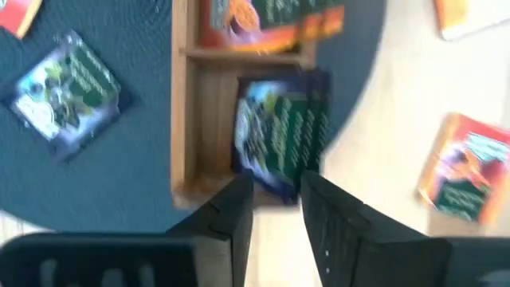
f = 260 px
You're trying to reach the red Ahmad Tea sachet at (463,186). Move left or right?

right

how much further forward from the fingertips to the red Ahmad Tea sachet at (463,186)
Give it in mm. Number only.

85

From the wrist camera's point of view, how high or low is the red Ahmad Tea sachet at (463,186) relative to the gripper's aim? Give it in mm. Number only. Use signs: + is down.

50

